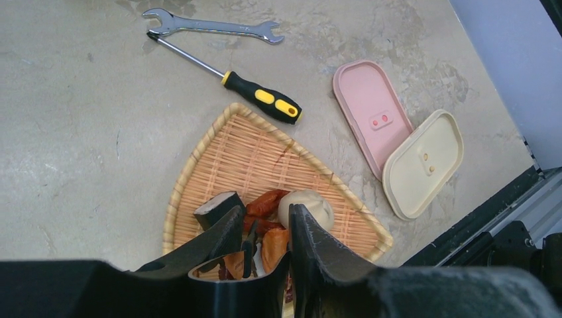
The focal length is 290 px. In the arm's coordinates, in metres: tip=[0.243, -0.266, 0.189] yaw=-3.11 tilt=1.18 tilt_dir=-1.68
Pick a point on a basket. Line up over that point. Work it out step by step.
Basket: at (248, 160)
Spot straight below the gripper: (221, 230)
Offset right in the picture: about 0.021 m
Offset up in the picture: about 0.074 m
Picture right, in the arm's axes = (cos(yaw), sin(yaw)) = (cos(-3.11), sin(-3.11)) = (-1.000, -0.032)
Picture up, in the arm's axes = (-sin(yaw), cos(yaw)) = (0.032, -1.000)
Move = offset right * picture right + offset up * picture up = 0.021 * (-1.000, -0.032) + 0.074 * (0.032, -1.000) = (-0.019, -0.075) m
Target = tip + move = (0.243, -0.266) + (-0.019, -0.075) = (0.224, -0.341) m
Length of the move = sqrt((-0.019)^2 + (-0.075)^2) = 0.077 m
Lined up already (within 0.02 m)? 0.077 >= 0.02, so no
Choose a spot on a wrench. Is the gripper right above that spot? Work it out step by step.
Wrench: at (174, 23)
Spot straight below the gripper: (221, 230)
Offset right in the picture: about -0.076 m
Offset up in the picture: about 0.237 m
Picture right, in the arm's axes = (cos(yaw), sin(yaw)) = (cos(-3.11), sin(-3.11)) = (-1.000, -0.032)
Picture up, in the arm's axes = (-sin(yaw), cos(yaw)) = (0.032, -1.000)
Move = offset right * picture right + offset up * picture up = -0.076 * (-1.000, -0.032) + 0.237 * (0.032, -1.000) = (0.084, -0.235) m
Target = tip + move = (0.243, -0.266) + (0.084, -0.235) = (0.327, -0.501) m
Length of the move = sqrt(0.084^2 + (-0.235)^2) = 0.250 m
Lined up (within 0.02 m)? 0.250 >= 0.02, so no
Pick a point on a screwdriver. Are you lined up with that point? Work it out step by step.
Screwdriver: at (274, 103)
Spot straight below the gripper: (221, 230)
Offset right in the picture: about 0.045 m
Offset up in the picture: about 0.144 m
Picture right, in the arm's axes = (cos(yaw), sin(yaw)) = (cos(-3.11), sin(-3.11)) = (-1.000, -0.032)
Picture up, in the arm's axes = (-sin(yaw), cos(yaw)) = (0.032, -1.000)
Move = offset right * picture right + offset up * picture up = 0.045 * (-1.000, -0.032) + 0.144 * (0.032, -1.000) = (-0.040, -0.145) m
Target = tip + move = (0.243, -0.266) + (-0.040, -0.145) = (0.203, -0.411) m
Length of the move = sqrt((-0.040)^2 + (-0.145)^2) = 0.150 m
Lined up (within 0.02 m)? 0.150 >= 0.02, so no
